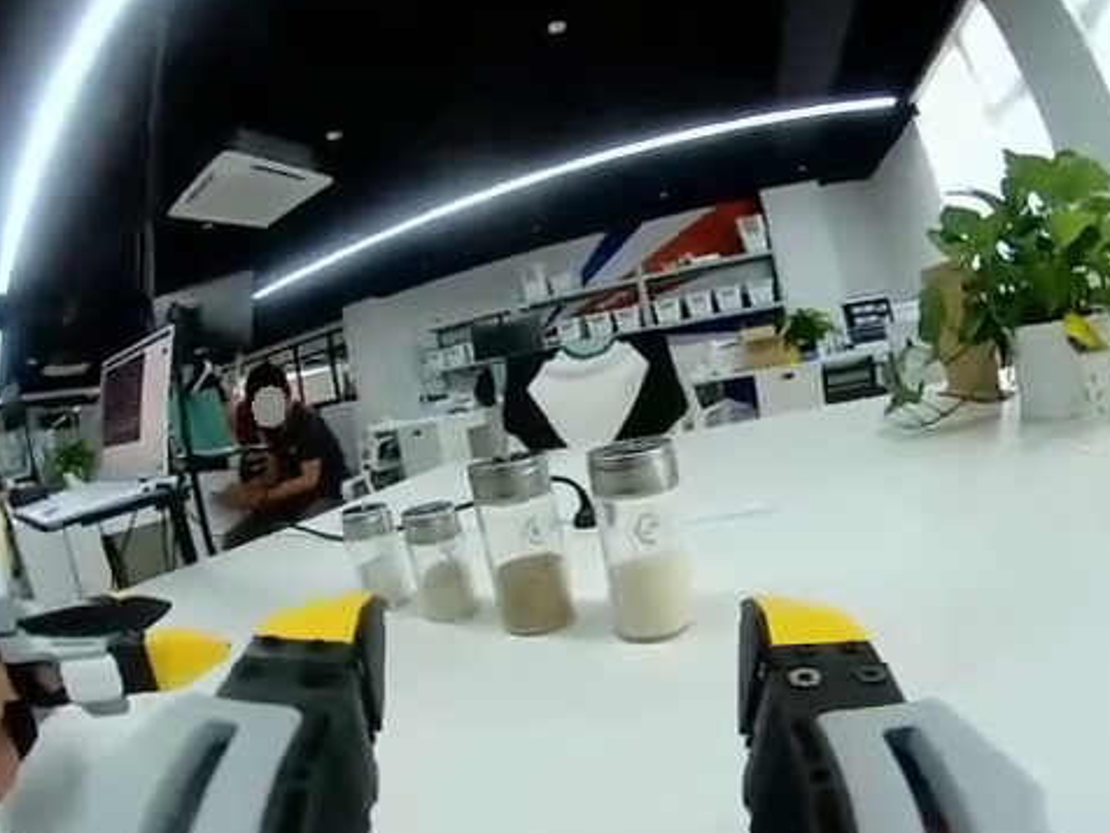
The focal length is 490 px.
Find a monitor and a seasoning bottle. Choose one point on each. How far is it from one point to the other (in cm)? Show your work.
Monitor: at (138, 372), depth ≈ 63.3 cm
Seasoning bottle: at (511, 498), depth ≈ 31.4 cm
Offset across the image ≈ 72.0 cm
Depth offset = 63.3 - 31.4 = 31.9 cm
Distance = √(offset across the image² + depth offset²) = √(72.0² + 31.9²) = 78.8 cm
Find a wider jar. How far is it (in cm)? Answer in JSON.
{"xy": [371, 540], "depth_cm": 38.2}
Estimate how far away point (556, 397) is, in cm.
130.8
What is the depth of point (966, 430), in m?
0.522
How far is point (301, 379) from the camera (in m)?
5.277
